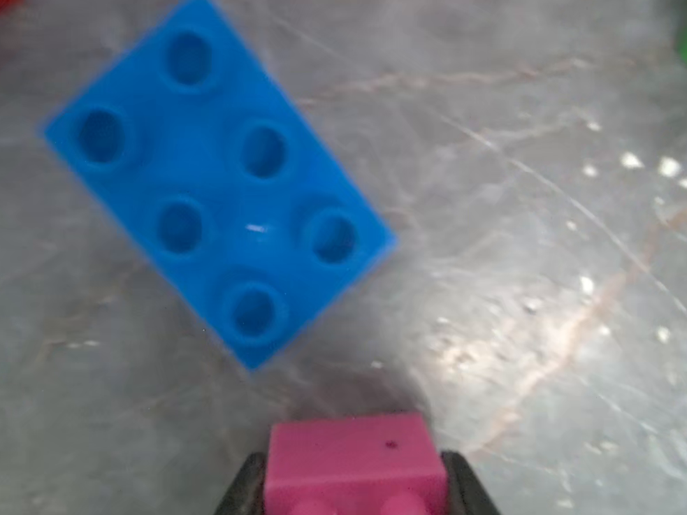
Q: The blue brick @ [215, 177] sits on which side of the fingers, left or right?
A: left
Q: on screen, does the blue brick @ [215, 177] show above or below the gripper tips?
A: above
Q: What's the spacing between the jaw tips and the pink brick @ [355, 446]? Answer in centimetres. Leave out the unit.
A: 1.2
